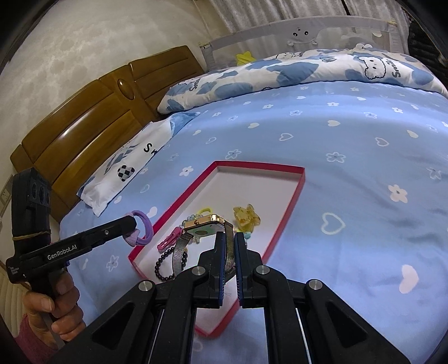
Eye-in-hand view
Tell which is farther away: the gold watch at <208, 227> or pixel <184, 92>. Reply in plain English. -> Pixel <184, 92> is further away.
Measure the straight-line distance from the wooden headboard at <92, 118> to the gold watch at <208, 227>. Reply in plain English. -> Around 108.7 cm, point to point.
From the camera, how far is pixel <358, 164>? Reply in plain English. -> The depth is 25.0 cm.
